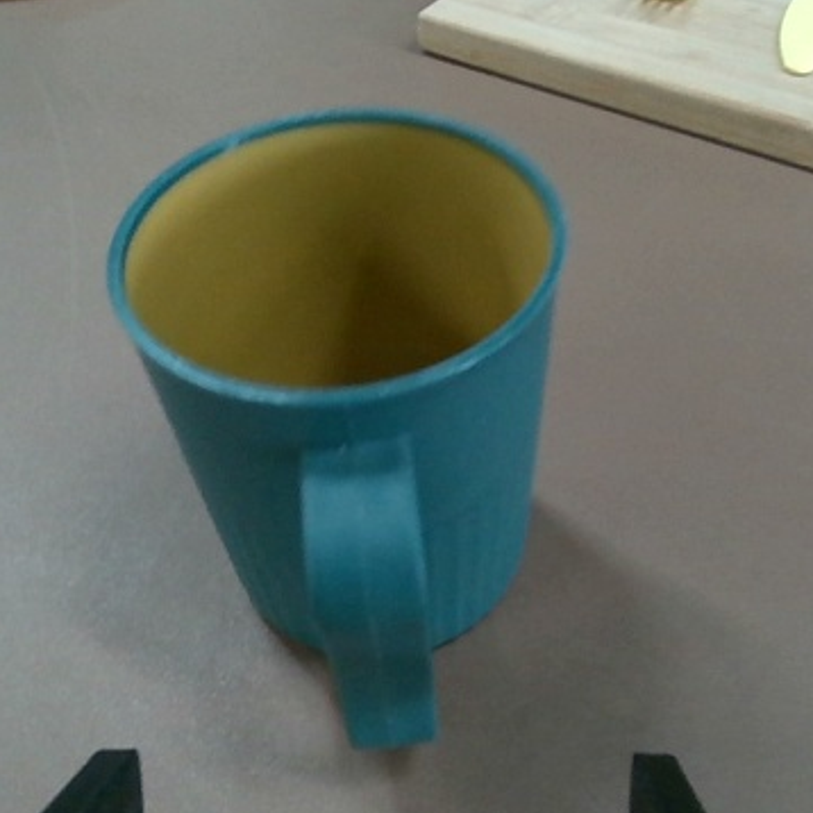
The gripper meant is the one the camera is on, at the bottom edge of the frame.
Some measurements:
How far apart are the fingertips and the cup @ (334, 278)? 12.1 centimetres
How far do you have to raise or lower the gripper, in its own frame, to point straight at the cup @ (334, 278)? 10.5 centimetres up
